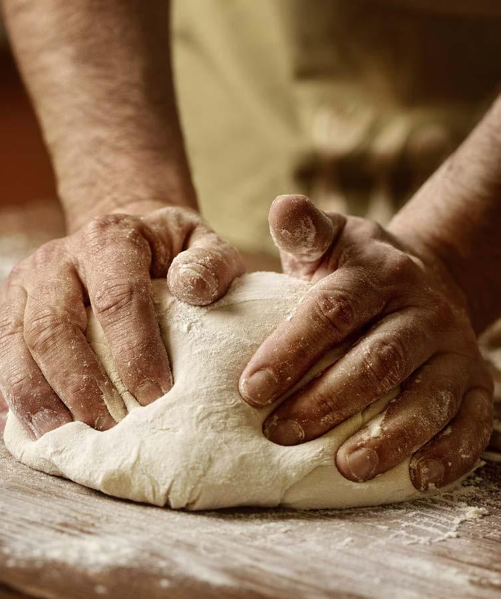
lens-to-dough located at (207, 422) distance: 58.9 cm
